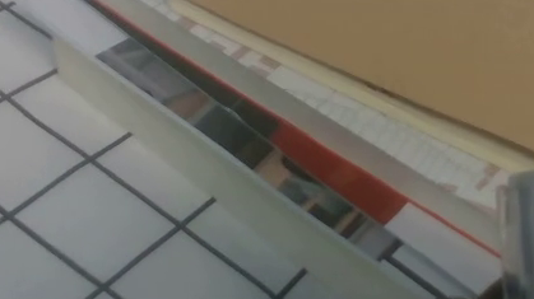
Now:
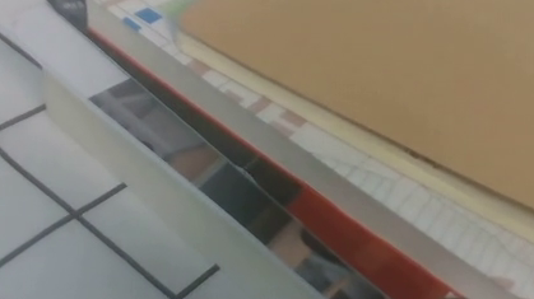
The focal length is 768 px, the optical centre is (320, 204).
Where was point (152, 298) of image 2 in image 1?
[160, 225]
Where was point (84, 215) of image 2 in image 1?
[98, 159]
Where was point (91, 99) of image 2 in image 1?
[97, 57]
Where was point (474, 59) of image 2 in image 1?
[425, 7]
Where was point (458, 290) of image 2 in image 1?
[411, 197]
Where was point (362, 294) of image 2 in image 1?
[334, 206]
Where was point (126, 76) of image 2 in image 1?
[126, 36]
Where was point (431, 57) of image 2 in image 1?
[387, 7]
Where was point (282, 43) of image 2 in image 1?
[257, 1]
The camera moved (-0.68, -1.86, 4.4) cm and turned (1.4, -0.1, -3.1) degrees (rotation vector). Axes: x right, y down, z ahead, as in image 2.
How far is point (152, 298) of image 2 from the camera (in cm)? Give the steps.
In image 1: (160, 225)
Lens distortion: small
Corrected for the turn = (160, 225) rotated by (-1.4, 0.1, 3.1) degrees = (160, 235)
Shift in y = 235 − 298 = -63 px
Pixels from centre = 235 − 204 = 31 px
Depth = (focal length × move down − pixels from centre × move ahead) ÷ shift = (768 × (-1.86) − 31 × 4.4) ÷ (-63) = (-1428.48 − 136.4) ÷ (-63) = -1564.88 ÷ (-63) = 24.8 cm
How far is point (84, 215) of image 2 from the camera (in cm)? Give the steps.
In image 1: (98, 159)
Lens distortion: small
Corrected for the turn = (98, 159) rotated by (-1.4, 0.1, 3.1) degrees = (102, 166)
Shift in y = 166 − 215 = -49 px
Pixels from centre = 166 − 204 = -38 px
Depth = (focal length × move down − pixels from centre × move ahead) ÷ shift = (768 × (-1.86) − (-38) × 4.4) ÷ (-49) = (-1428.48 − (-167.2)) ÷ (-49) = -1261.28 ÷ (-49) = 25.7 cm
